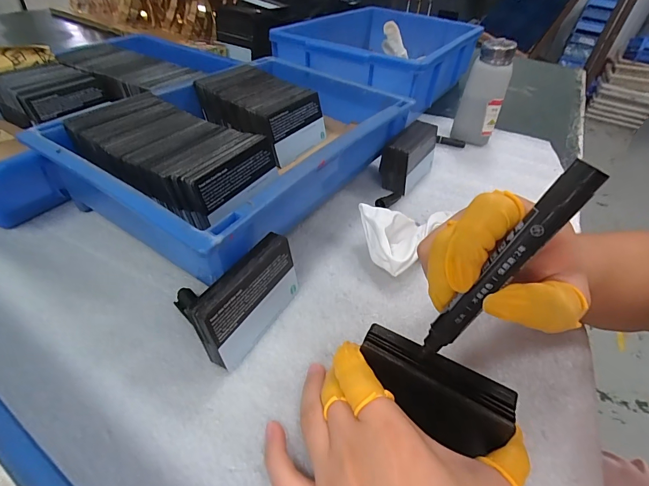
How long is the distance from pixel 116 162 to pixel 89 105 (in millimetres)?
230

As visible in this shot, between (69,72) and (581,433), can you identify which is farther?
(69,72)

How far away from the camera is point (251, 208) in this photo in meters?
0.23

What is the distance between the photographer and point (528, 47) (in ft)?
5.42

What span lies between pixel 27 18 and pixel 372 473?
1.29 m

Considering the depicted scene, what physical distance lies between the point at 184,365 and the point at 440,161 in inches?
14.91

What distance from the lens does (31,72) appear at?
42.8cm

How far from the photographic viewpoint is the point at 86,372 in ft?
0.75

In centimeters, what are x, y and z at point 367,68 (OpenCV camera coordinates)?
(5.8, -23.4, 47.9)

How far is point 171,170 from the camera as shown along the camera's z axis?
0.26 meters

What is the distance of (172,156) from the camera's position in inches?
10.67

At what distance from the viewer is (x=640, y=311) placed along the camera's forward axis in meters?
0.28

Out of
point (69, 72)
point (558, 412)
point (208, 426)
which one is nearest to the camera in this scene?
point (208, 426)

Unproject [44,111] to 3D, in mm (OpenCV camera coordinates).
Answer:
(-309, -146, 394)

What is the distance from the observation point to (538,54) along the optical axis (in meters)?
1.65

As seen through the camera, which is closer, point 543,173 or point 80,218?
point 80,218

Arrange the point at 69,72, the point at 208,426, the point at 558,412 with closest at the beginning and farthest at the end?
the point at 208,426 < the point at 558,412 < the point at 69,72

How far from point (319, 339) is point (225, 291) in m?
0.08

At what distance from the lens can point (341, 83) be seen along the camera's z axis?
0.42m

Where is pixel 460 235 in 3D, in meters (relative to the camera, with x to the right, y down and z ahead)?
(0.062, -0.003, 0.163)

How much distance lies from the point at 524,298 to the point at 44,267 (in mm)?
334

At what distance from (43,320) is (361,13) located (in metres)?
0.72

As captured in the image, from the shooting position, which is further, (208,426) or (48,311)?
(48,311)
